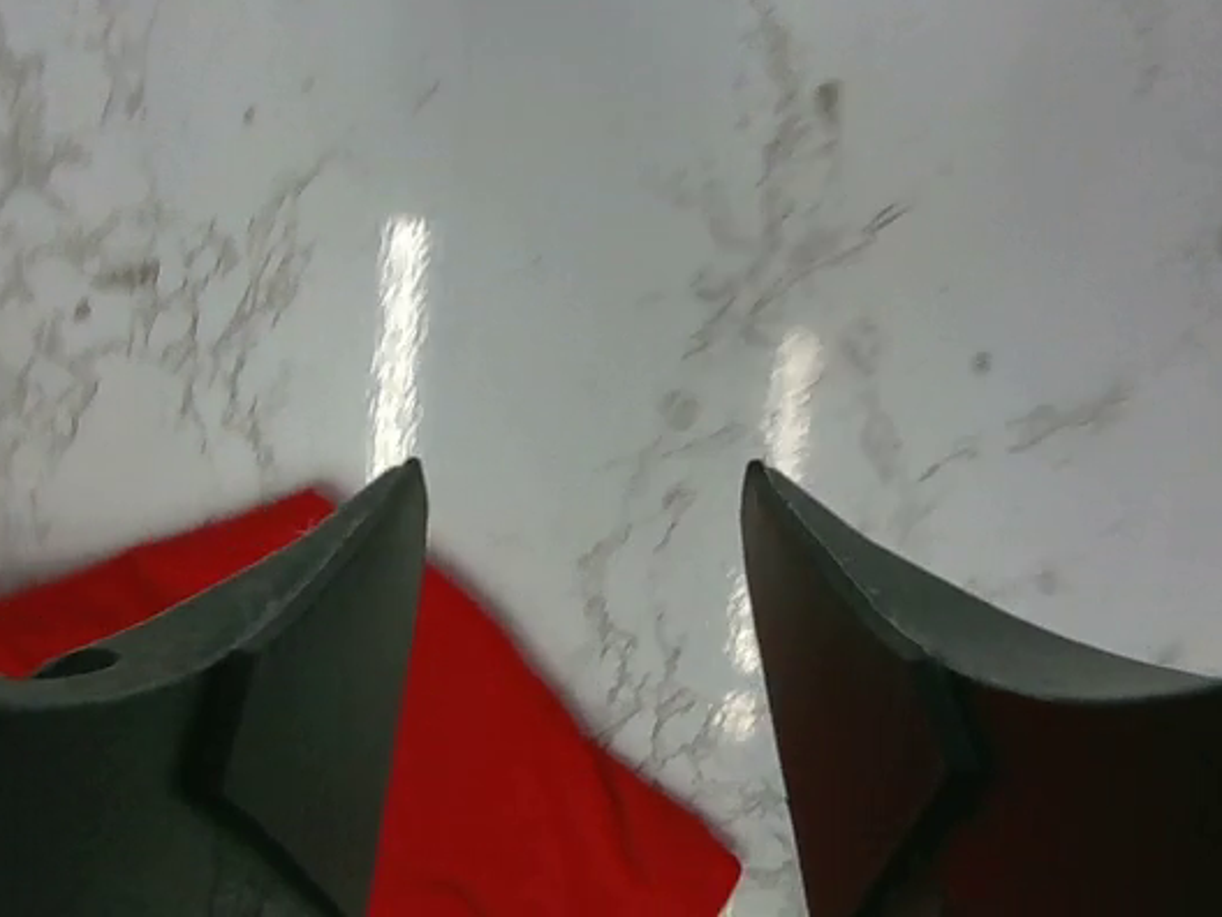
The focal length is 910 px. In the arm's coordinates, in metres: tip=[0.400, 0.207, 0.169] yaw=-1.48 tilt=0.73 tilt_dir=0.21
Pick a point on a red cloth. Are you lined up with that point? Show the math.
Red cloth: pixel (512, 813)
Where the gripper would land if lowered vertically: (632, 361)
Error right in the picture: about -0.043 m
Error up in the picture: about -0.167 m
Picture right, in the arm's axes = (cos(yaw), sin(yaw)) = (cos(-1.48), sin(-1.48)) = (0.091, -0.996)
Picture up, in the arm's axes = (-sin(yaw), cos(yaw)) = (0.996, 0.091)
Move = error right * picture right + error up * picture up = -0.043 * (0.091, -0.996) + (-0.167) * (0.996, 0.091) = (-0.170, 0.028) m
New position = tip + move = (0.400, 0.207) + (-0.170, 0.028) = (0.230, 0.235) m
Distance to move = sqrt((-0.170)^2 + 0.028^2) = 0.172 m
Lined up (within 0.02 m)? 0.172 >= 0.02, so no
